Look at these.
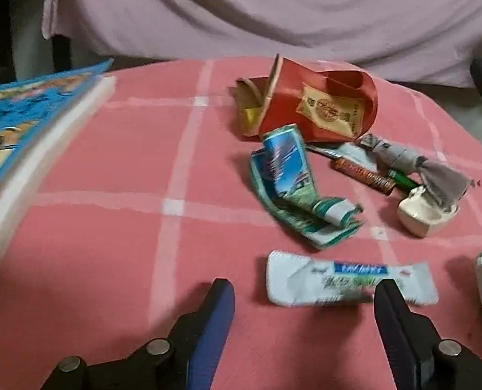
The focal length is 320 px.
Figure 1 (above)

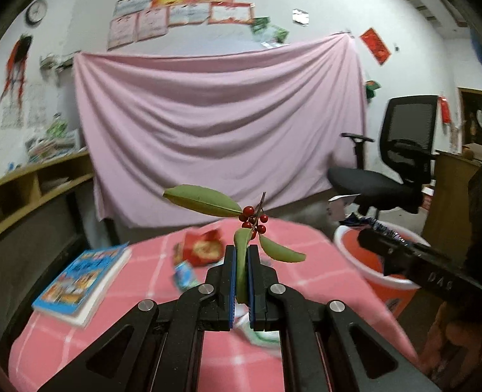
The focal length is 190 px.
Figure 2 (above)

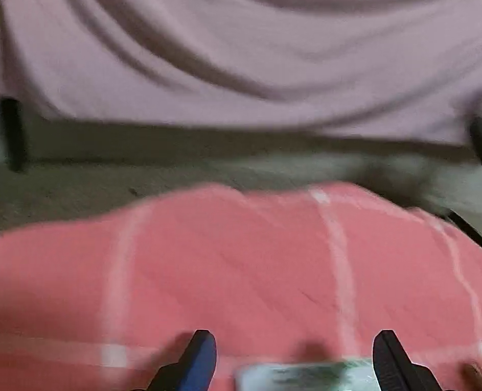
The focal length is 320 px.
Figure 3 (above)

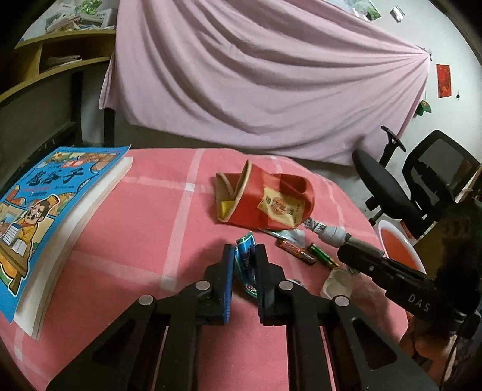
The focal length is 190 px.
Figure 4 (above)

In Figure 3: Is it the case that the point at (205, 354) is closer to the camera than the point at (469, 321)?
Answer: yes
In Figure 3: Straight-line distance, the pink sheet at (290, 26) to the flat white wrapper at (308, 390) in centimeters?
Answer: 78.2 cm
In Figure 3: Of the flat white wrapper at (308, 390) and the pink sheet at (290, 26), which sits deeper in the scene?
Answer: the pink sheet
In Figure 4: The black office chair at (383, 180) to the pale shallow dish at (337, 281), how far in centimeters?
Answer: 68.1 cm
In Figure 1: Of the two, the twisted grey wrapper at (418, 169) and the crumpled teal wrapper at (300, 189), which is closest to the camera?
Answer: the crumpled teal wrapper
